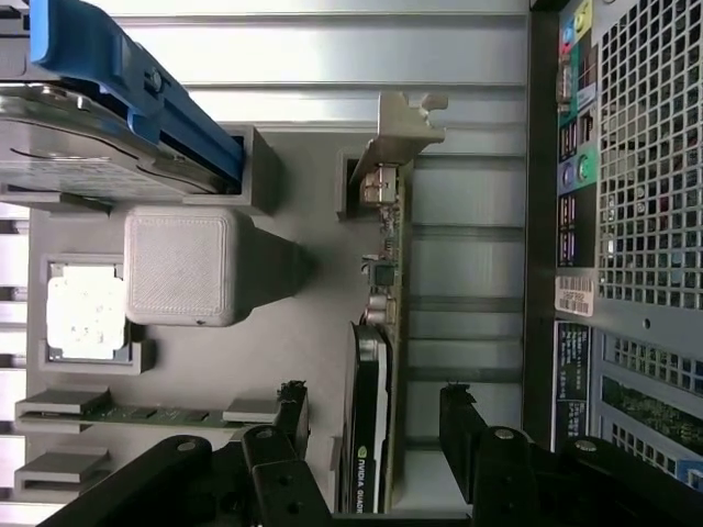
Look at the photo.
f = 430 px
<question>The gpu @ (x=379, y=329) is less than 9 cm from camera, true?</question>
<answer>no</answer>
<question>Farther one, pixel (x=488, y=462) or pixel (x=523, y=20)?</question>
<answer>Pixel (x=523, y=20) is farther.</answer>
<question>Find the real distance, not the image one, between the gpu @ (x=379, y=329) and pixel (x=688, y=131). [centimetres]</question>
<answer>approx 12.0 cm</answer>
<question>how far away is pixel (x=343, y=320) from the camera in this shot
[centimetres]</question>
<answer>I'd estimate 24.2 cm.</answer>
<question>Going by depth from the camera, is pixel (x=205, y=150) the nearer one relative to pixel (x=196, y=220)?</question>
<answer>no</answer>
<question>What distance separates pixel (x=688, y=131) from the camera? [centimetres]</question>
<answer>It's about 13.2 cm away.</answer>
<question>I need to know if pixel (x=359, y=333) is closer than 9 cm to the camera.</question>
<answer>no</answer>
